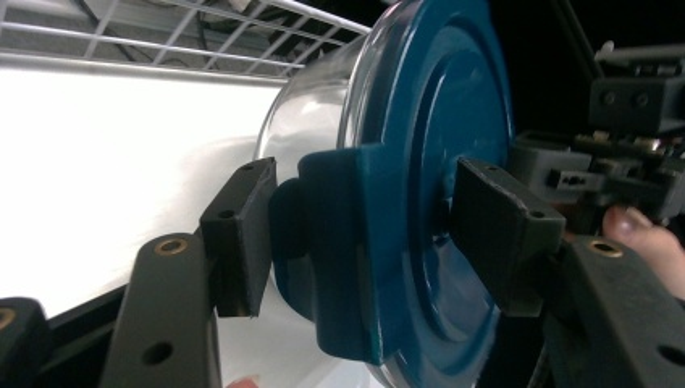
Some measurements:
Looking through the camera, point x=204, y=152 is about 0.156 metres away.
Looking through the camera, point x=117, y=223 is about 0.121 metres away.
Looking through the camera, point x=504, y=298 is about 0.083 metres away.
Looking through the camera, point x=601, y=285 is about 0.060 metres away.
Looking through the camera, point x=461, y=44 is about 0.128 metres away.
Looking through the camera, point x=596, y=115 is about 0.223 metres away.
